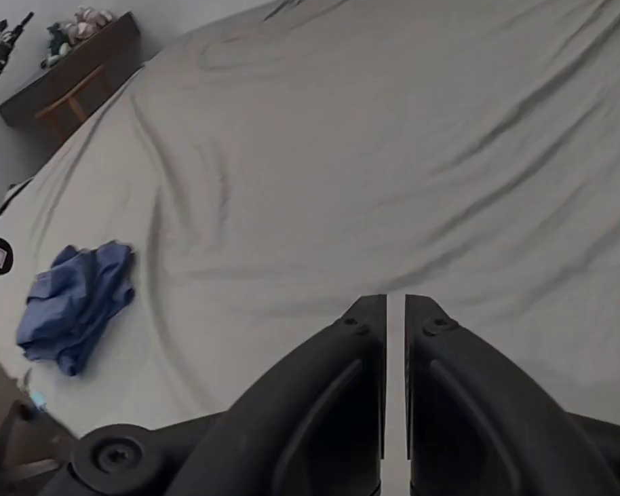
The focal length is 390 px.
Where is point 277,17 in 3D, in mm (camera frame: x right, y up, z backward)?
(-143, 769, -1162)

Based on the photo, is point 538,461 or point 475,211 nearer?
point 538,461

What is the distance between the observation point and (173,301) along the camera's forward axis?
1.590 ft

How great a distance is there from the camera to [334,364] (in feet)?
0.28

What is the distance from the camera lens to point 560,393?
24.1 cm

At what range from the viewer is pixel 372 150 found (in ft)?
1.66

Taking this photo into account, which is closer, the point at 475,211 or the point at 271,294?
the point at 475,211

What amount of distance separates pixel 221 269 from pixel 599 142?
18.81 inches

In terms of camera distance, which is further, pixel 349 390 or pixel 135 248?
pixel 135 248

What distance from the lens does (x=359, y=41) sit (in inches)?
30.23

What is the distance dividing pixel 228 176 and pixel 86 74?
1480 millimetres

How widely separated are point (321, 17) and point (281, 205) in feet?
2.54

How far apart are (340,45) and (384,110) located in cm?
34.6

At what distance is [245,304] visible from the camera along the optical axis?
43.2 centimetres

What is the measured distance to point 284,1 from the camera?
49.69 inches

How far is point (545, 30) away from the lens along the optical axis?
20.16 inches

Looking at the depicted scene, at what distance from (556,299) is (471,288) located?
3.05 inches

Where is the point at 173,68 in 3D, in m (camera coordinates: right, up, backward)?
(-0.518, 0.601, -1.243)

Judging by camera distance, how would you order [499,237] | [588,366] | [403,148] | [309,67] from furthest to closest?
[309,67], [403,148], [499,237], [588,366]

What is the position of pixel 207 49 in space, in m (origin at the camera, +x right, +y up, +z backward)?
(-0.395, 0.677, -1.235)

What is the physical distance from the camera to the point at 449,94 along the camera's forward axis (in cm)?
51.1

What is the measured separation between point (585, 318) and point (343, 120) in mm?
451

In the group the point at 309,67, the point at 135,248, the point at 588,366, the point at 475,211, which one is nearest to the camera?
the point at 588,366
